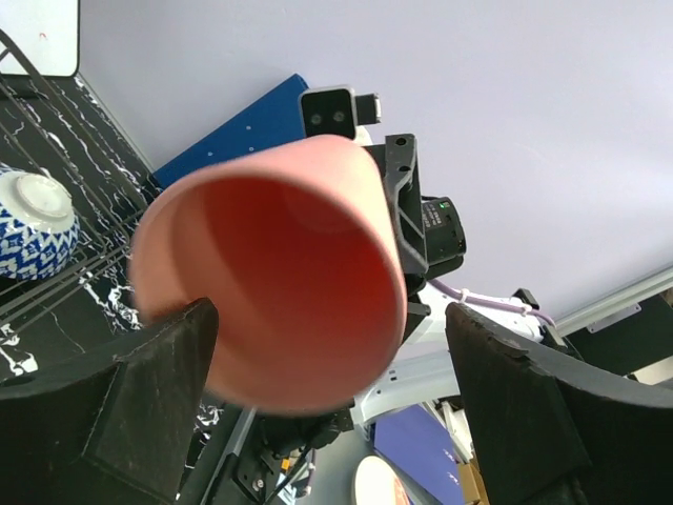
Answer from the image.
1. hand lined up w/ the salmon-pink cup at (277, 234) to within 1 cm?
no
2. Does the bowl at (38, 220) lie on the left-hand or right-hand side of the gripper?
left
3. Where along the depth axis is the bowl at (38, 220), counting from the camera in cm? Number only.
36.9
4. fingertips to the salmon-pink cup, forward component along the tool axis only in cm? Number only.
5.4
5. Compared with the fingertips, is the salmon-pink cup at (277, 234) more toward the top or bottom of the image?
top
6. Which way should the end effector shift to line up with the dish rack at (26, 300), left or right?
left
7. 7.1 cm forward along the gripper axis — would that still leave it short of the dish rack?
yes
